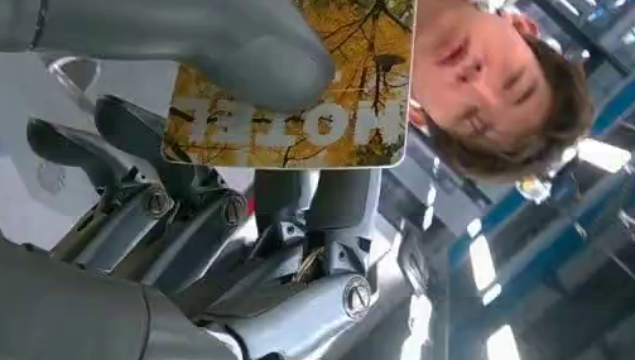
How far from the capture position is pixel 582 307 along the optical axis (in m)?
3.656

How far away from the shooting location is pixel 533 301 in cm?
382.8

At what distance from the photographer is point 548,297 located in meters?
3.784

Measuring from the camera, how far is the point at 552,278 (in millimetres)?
3792

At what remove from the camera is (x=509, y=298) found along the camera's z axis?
3.871 m

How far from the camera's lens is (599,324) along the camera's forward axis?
357.6 cm

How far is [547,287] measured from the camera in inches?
150.50

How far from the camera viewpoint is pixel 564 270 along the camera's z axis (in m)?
3.726
